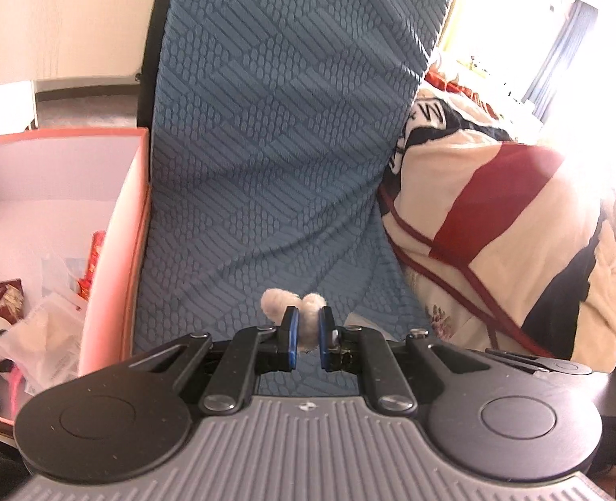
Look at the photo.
Estimate the depth separation of the surface at x=183, y=206 relative to the surface at x=180, y=34.
14.2 centimeters
Estimate the depth separation of the surface at x=441, y=274 relative to the surface at x=395, y=384.
32.7 centimeters
Estimate the depth separation of the surface at x=526, y=71 relative to the surface at x=522, y=220.
202.6 centimeters
The surface at x=441, y=274 from the surface at x=150, y=295, distance?
36.9 centimeters
What's the distance from my viewpoint to the surface at x=150, y=295?
30.3 centimeters
